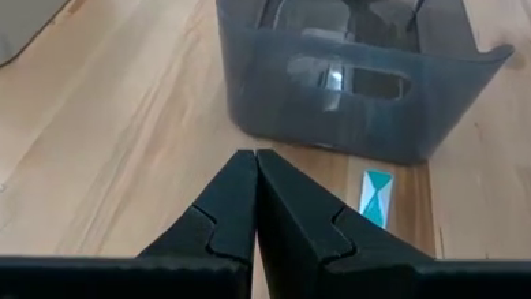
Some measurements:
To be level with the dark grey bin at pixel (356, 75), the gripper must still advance 105 mm.
